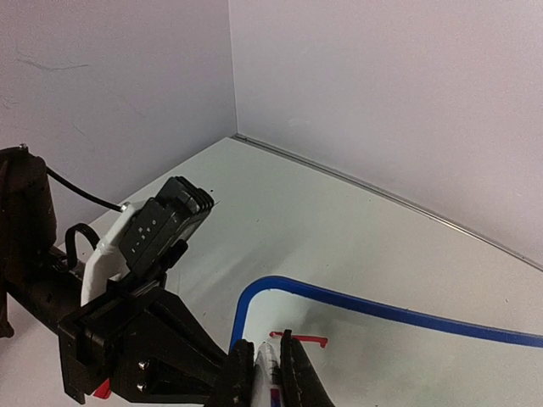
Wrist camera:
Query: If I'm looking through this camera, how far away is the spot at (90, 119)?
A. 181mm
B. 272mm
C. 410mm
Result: C.
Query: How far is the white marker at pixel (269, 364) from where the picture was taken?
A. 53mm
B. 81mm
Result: B.
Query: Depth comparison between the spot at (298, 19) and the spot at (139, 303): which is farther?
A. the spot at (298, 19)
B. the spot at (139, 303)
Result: A.
